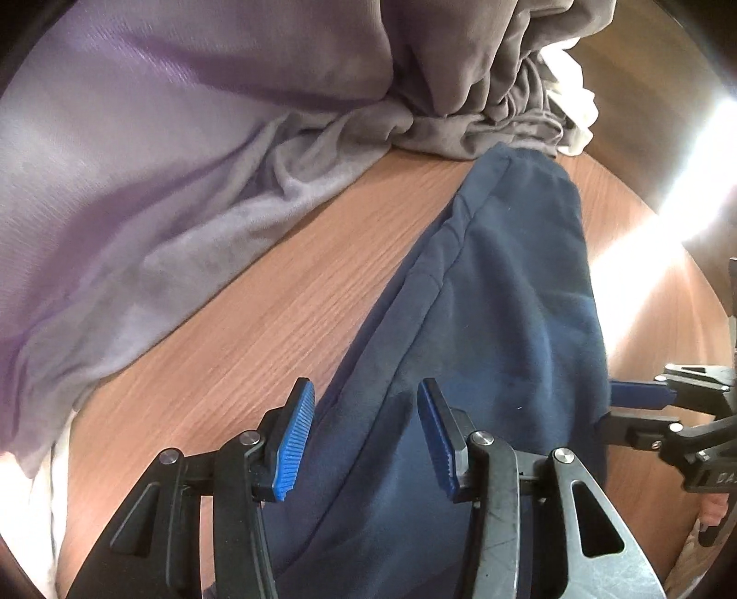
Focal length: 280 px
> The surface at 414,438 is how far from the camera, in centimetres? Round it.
13
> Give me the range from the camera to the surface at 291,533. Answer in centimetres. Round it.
11
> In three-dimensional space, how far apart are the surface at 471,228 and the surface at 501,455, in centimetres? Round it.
16
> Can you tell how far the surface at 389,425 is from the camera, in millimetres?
134
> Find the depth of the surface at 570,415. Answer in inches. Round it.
5
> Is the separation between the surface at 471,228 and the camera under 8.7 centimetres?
no
